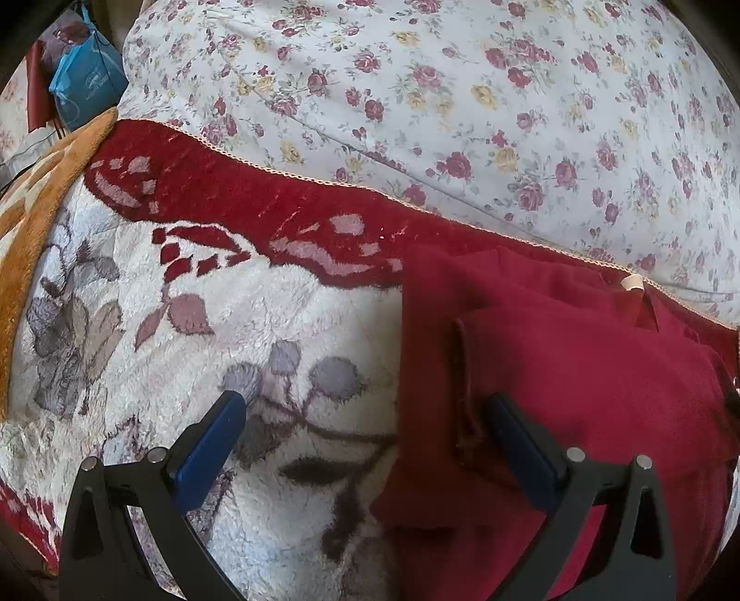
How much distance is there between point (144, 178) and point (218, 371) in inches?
9.29

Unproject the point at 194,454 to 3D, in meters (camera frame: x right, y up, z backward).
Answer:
(-0.051, -0.043, -0.065)

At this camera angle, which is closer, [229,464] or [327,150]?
[229,464]

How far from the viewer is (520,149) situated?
0.206 meters

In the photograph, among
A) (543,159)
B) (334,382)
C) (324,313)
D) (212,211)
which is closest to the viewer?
(334,382)

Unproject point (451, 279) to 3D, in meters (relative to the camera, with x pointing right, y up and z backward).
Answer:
(0.046, 0.016, -0.148)

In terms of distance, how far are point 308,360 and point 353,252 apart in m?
0.093

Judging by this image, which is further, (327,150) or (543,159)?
(327,150)

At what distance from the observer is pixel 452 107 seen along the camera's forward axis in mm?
206

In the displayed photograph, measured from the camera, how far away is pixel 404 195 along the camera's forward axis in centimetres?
26.8

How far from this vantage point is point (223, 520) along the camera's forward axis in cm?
9.2

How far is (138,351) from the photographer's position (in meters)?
0.154

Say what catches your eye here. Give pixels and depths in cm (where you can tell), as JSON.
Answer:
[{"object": "blue bag", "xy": [85, 88]}, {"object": "garment", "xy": [578, 370]}, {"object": "plush blanket", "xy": [296, 323], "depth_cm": 16.0}]

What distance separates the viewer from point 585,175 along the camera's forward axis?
0.638ft

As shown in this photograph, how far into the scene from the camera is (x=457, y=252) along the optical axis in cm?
22.3

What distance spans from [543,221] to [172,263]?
356 mm

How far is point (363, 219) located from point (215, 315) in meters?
0.142

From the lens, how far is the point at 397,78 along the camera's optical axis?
206mm
